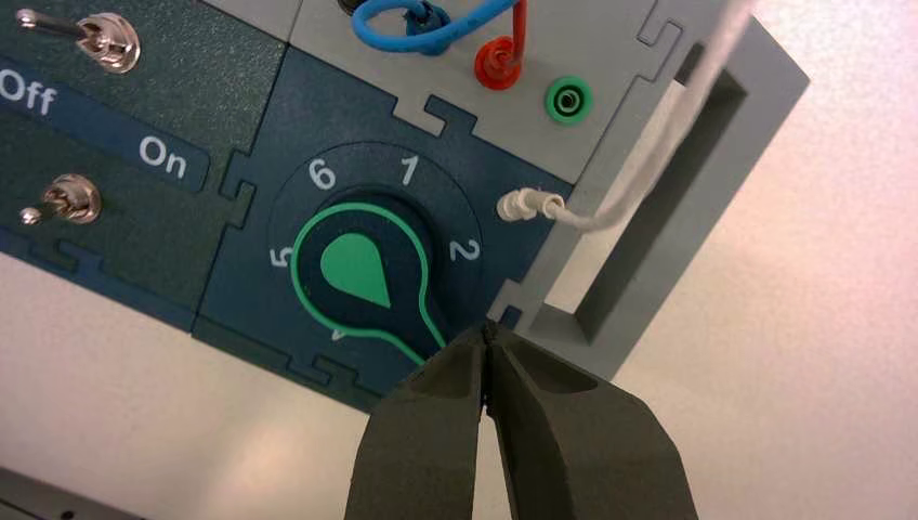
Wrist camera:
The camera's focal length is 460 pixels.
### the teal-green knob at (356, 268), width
Roughly 0.041 metres.

